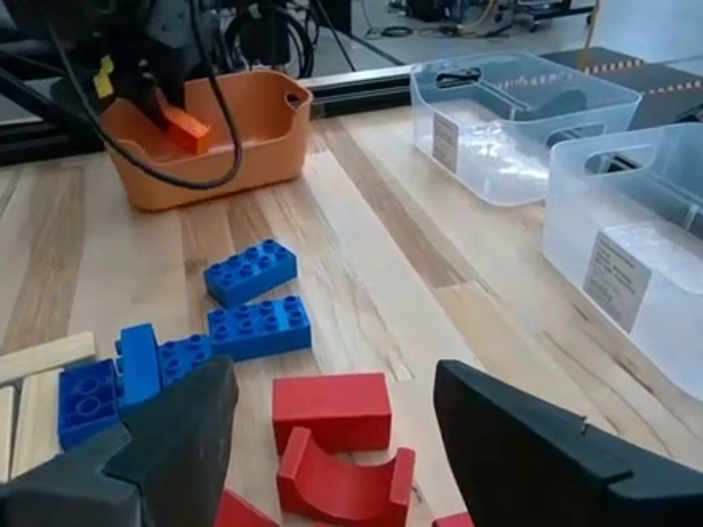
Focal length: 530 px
Find the left/right offset of the red arch-shaped block at (x=353, y=495) relative to the tips of the gripper. Reply in plain English. For the fingers to line up with the red arch-shaped block at (x=353, y=495), the hand should shift 1.7 centimetres to the right.
What's the horizontal offset of the blue brick at (x=240, y=278) from the tool tip in this view? Reply in plain English. Compared with the fingertips, the blue brick at (x=240, y=278) sits off to the side by 5.1 centimetres to the left.
Identify whether the end effector should move up or down in the wrist image to point at the red arch-shaped block at (x=353, y=495). Reply in plain English. Seen from the hand camera, aiming at the red arch-shaped block at (x=353, y=495) calls for a shift down.
